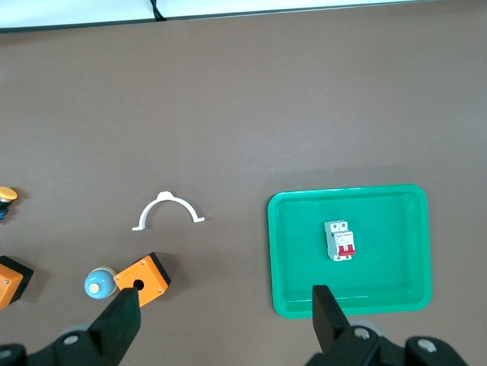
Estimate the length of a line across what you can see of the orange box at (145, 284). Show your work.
True span ≈ 7.8 cm
Edge pixels: (132, 264), (154, 298)
Span in the image = √((154 - 132)² + (298 - 264)²) = 40 px
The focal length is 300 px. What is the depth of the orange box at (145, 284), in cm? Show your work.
Depth = focal length × true span / span in the image = 300 × 7.8 / 40 = 58.5 cm
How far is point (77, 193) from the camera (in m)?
0.629
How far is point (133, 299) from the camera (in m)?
0.142
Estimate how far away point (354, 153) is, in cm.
63.2
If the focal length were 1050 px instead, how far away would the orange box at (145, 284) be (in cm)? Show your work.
Depth = focal length × true span / span in the image = 1050 × 7.8 / 40 = 204.8 cm
